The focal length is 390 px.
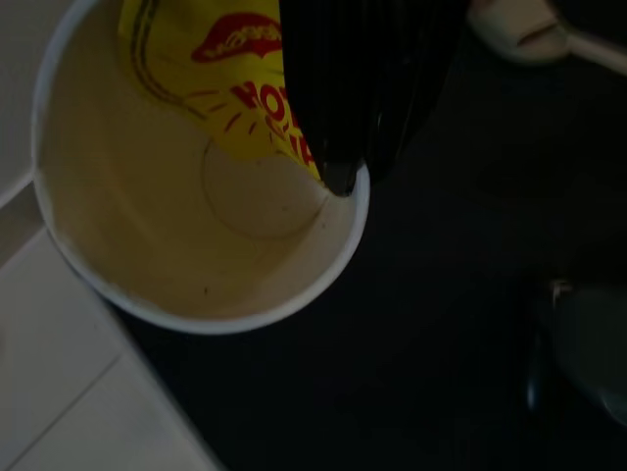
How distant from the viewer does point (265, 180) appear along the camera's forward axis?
0.523 feet

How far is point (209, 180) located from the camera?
6.30 inches

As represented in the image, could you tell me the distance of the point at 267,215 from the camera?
0.161 meters

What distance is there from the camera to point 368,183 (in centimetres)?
8.6

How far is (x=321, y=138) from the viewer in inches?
2.97

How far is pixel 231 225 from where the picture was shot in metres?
0.161

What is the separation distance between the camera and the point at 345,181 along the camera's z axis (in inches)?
3.39

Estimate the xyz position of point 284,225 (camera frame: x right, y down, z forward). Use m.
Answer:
(-0.012, -0.007, 0.162)

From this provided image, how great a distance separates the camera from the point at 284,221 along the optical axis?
16.2cm

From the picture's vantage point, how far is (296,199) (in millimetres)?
163
